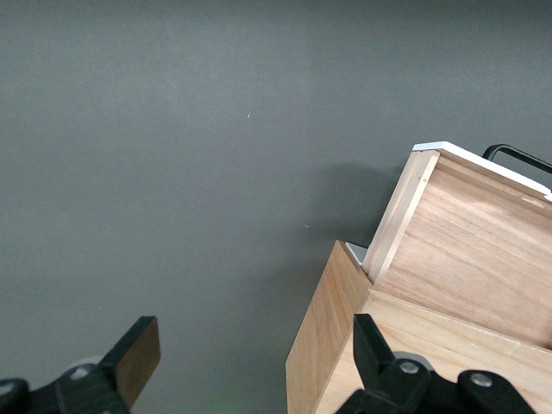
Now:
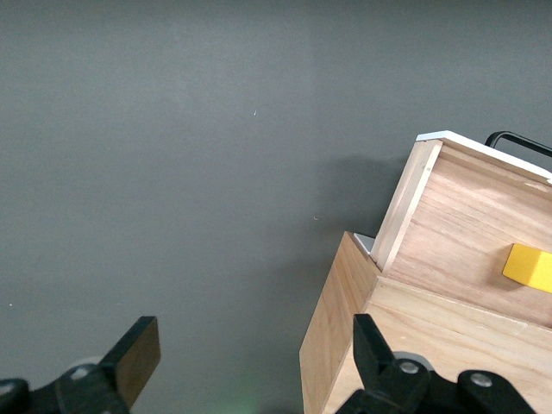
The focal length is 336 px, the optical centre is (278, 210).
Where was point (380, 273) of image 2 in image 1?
[372, 286]
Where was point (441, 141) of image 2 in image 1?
[438, 151]
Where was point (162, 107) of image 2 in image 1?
[153, 105]
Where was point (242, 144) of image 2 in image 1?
[234, 147]
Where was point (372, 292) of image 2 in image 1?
[362, 306]
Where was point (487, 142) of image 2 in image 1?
[485, 155]
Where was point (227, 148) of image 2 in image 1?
[218, 151]
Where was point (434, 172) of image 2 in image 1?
[430, 183]
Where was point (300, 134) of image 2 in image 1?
[294, 138]
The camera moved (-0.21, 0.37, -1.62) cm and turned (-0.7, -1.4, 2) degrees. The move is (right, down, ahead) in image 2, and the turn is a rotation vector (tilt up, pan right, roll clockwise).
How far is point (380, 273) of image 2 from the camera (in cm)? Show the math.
Match in image 1: (372, 286)
Lens distortion: small
Without the rotation = (372, 286) rotated by (0.7, 1.4, -2) degrees = (383, 279)
Disparity in y = 279 - 273 = 6 px, too small to triangulate
Depth by eye ≈ 40.0 cm
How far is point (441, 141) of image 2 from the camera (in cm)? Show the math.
Match in image 1: (438, 151)
Lens distortion: small
Without the rotation = (438, 151) rotated by (0.7, 1.4, -2) degrees = (446, 140)
Disparity in x = 446 - 441 = 5 px, too small to triangulate
Depth by eye ≈ 39.5 cm
